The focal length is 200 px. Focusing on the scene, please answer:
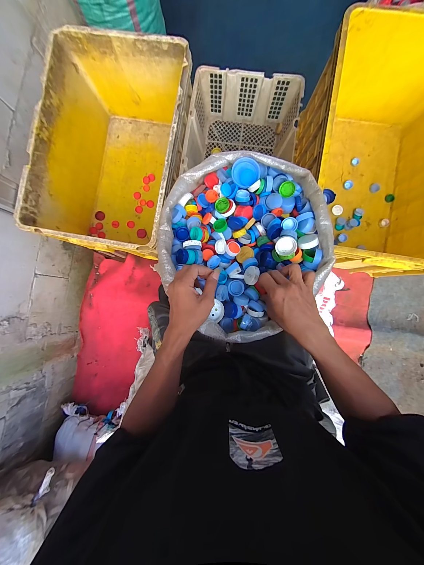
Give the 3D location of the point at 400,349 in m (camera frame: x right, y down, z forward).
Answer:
(1.123, 0.401, 1.222)

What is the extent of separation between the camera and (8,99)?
72.9 cm

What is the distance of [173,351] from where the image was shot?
0.323 metres

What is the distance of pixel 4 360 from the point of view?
2.918 ft

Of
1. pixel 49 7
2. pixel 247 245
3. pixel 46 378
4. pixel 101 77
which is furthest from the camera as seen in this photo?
pixel 46 378

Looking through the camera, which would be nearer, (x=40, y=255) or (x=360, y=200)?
(x=360, y=200)

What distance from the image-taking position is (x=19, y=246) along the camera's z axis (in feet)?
2.833

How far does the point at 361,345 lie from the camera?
1188 mm

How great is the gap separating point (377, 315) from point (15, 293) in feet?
6.230

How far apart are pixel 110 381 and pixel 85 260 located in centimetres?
82.2

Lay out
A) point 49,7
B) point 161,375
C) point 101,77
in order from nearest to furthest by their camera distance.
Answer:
point 161,375
point 101,77
point 49,7

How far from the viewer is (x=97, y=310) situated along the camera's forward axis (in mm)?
1335

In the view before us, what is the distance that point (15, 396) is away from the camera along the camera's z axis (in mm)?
973

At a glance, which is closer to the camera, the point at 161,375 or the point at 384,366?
the point at 161,375

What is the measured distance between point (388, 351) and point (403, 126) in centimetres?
115.1

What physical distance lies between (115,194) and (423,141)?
116.9cm

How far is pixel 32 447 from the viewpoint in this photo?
1113 millimetres

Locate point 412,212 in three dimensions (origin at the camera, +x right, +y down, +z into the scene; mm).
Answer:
(689, -240, 701)

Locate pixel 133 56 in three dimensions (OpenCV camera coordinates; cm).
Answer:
(-24.3, -70.1, 63.4)

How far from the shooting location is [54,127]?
64.6 cm

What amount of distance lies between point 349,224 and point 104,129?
3.489 feet

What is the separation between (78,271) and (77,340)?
1.475 feet

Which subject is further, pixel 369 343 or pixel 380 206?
pixel 369 343
